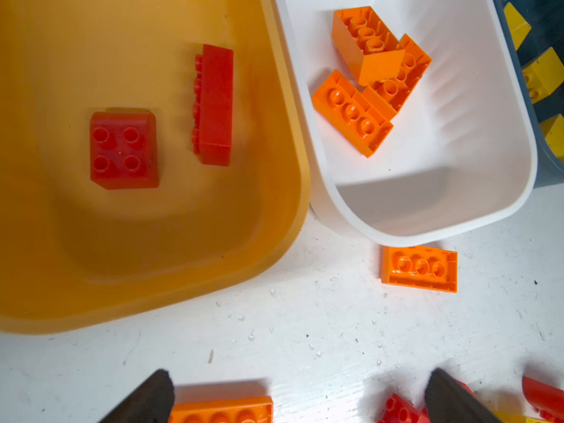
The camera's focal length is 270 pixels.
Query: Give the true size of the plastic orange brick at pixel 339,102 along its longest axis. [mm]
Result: Around 64 millimeters, longest side.
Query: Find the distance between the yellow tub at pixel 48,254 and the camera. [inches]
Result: 6.1 inches from the camera.
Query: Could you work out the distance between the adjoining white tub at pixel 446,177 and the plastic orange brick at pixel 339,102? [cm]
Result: About 11.6 centimeters apart.
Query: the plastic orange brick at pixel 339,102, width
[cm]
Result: About 3.5 centimeters, judging by the image.
